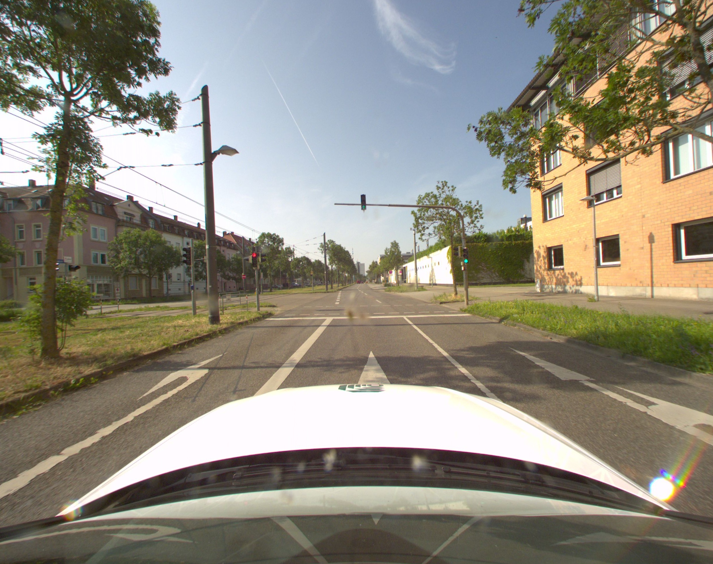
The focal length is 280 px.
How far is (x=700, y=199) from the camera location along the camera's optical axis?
1010 cm

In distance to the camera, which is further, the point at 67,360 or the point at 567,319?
the point at 567,319

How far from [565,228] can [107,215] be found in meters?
55.6

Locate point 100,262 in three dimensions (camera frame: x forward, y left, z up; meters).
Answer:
(39.37, 36.38, 2.71)

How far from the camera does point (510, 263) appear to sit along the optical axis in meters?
37.4

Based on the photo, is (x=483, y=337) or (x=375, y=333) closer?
(x=483, y=337)

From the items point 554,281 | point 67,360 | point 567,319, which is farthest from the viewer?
point 554,281

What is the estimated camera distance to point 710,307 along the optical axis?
28.8ft

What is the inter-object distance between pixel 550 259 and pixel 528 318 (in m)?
12.9

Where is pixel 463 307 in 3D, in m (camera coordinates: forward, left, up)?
(13.27, -5.16, -1.19)

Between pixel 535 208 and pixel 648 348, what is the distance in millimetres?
18010

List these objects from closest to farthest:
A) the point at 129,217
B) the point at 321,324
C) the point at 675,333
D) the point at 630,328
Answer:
the point at 675,333, the point at 630,328, the point at 321,324, the point at 129,217

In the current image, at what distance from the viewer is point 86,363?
16.3ft

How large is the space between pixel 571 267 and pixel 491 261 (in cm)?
2183

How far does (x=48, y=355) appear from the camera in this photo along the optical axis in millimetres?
4974

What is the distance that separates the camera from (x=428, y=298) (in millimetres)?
22823

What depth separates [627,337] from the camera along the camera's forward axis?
526 centimetres

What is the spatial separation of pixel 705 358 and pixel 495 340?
10.6 feet

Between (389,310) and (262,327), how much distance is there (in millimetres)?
6842

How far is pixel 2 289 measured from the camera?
36.6 meters

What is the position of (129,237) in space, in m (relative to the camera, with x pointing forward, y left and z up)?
(35.20, 28.92, 5.58)

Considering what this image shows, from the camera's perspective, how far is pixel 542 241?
1914 cm

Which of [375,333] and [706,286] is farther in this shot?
[706,286]
